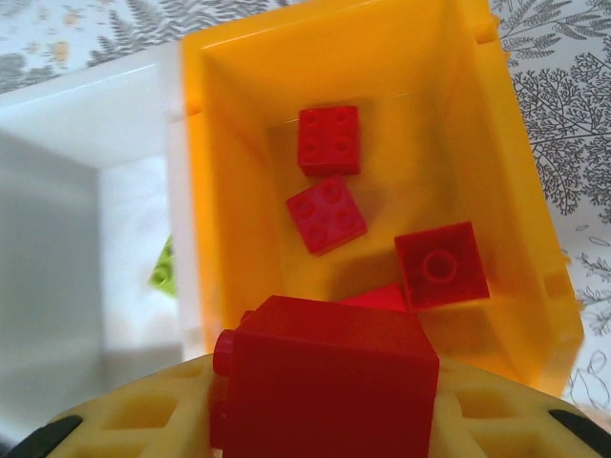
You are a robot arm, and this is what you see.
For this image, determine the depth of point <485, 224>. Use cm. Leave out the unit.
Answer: 15.4
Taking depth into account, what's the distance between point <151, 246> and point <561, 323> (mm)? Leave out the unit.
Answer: 213
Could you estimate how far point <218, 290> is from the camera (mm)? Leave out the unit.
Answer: 136
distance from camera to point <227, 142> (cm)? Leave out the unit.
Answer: 16.2
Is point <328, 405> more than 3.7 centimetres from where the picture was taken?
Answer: Yes.
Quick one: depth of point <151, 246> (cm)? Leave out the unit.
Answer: 23.2
